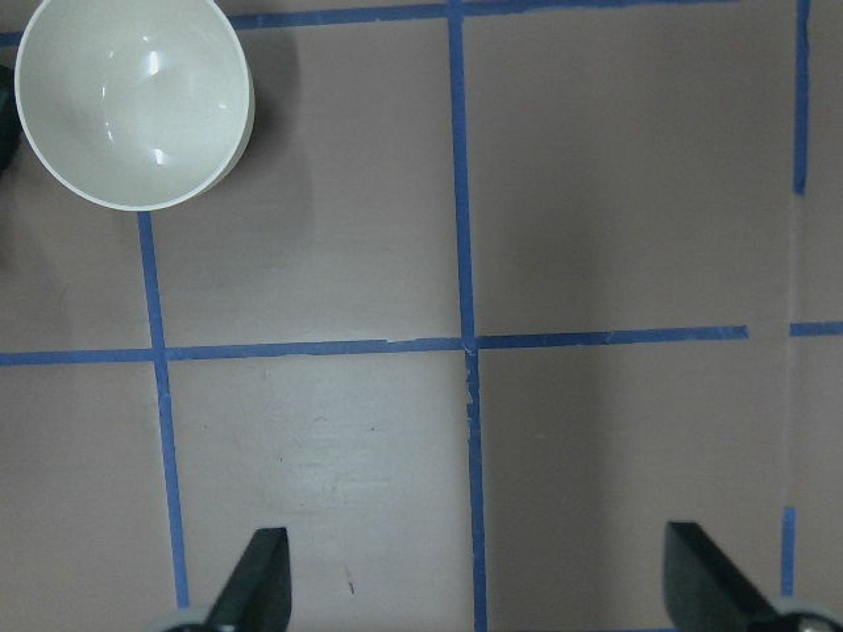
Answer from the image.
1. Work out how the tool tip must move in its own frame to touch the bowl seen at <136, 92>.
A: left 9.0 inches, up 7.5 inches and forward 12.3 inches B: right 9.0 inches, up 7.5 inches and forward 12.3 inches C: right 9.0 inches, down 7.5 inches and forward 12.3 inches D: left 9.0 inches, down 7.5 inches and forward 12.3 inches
A
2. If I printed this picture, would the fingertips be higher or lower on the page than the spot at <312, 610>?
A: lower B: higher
B
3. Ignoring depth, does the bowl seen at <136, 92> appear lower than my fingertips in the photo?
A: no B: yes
A
